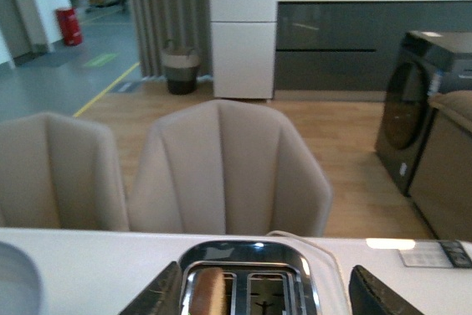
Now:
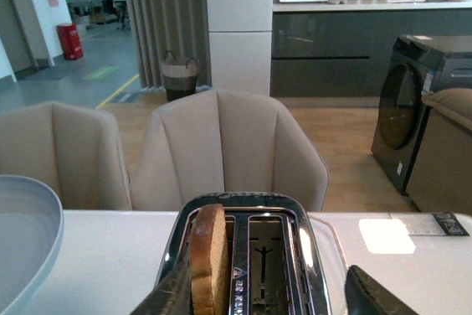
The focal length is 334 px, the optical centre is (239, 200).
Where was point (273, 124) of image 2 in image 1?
[275, 138]
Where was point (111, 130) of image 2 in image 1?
[108, 145]
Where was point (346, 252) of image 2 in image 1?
hidden
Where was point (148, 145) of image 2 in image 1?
[146, 160]
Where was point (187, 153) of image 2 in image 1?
[187, 168]
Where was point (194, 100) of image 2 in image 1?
[195, 112]
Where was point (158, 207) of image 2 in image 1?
[156, 224]
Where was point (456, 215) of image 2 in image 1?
[463, 244]
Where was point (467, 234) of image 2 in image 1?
out of view
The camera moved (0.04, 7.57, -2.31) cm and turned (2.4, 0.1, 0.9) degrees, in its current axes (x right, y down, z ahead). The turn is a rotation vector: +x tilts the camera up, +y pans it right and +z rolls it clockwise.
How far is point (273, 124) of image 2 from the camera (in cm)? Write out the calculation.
In image 1: (275, 138)
Lens distortion: small
Without the rotation = (275, 138) rotated by (-2.4, -0.1, -0.9) degrees = (273, 152)
Shift in y = 152 − 124 = 28 px
Pixels from centre = 152 − 200 = -48 px
Depth = (focal length × move down − pixels from centre × move ahead) ÷ shift = (334 × 7.57 − (-48) × (-2.31)) ÷ 28 = (2528.38 − 110.88) ÷ 28 = 2417.5 ÷ 28 = 86.3 cm
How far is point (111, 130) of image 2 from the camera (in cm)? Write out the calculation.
In image 1: (108, 145)
Lens distortion: small
Without the rotation = (108, 145) rotated by (-2.4, -0.1, -0.9) degrees = (107, 161)
Shift in y = 161 − 130 = 31 px
Pixels from centre = 161 − 200 = -39 px
Depth = (focal length × move down − pixels from centre × move ahead) ÷ shift = (334 × 7.57 − (-39) × (-2.31)) ÷ 31 = (2528.38 − 90.09) ÷ 31 = 2438.29 ÷ 31 = 78.7 cm
